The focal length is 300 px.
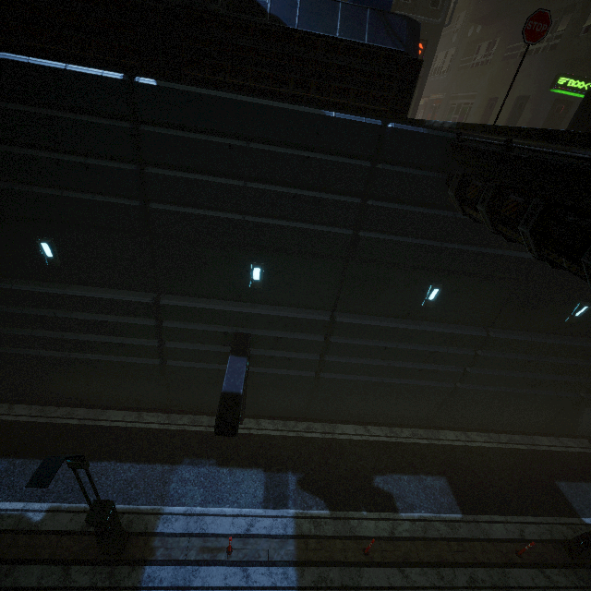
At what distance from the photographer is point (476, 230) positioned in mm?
8773

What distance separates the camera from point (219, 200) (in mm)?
8047

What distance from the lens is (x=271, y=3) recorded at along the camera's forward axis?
6.59 metres

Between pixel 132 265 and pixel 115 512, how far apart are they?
22.7ft

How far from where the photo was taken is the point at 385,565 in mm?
9516

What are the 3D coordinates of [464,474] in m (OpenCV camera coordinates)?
(7.13, 7.56, 12.50)

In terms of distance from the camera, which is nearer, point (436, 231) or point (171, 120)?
point (171, 120)

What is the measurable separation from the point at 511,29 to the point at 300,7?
21.9 metres

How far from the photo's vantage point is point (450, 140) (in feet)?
24.5

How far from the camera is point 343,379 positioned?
12.0 m

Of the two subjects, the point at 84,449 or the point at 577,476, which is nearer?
the point at 84,449

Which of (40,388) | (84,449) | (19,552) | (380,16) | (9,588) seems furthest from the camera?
(40,388)

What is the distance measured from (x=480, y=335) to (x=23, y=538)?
16.1 metres

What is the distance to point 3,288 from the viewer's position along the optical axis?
9227 millimetres

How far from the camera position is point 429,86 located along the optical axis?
2948cm

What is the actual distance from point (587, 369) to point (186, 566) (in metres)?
16.5

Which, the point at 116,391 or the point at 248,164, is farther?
the point at 116,391

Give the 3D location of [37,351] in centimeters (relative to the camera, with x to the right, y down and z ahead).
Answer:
(-937, 203, 1073)

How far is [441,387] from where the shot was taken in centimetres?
1246

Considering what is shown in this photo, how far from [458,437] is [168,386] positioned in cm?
1349

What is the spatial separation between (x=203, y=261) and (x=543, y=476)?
16.8 meters

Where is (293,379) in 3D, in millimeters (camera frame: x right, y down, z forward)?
(-93, 3400, 11891)

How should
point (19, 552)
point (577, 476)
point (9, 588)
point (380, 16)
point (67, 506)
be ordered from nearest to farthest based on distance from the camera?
point (380, 16) → point (9, 588) → point (19, 552) → point (67, 506) → point (577, 476)
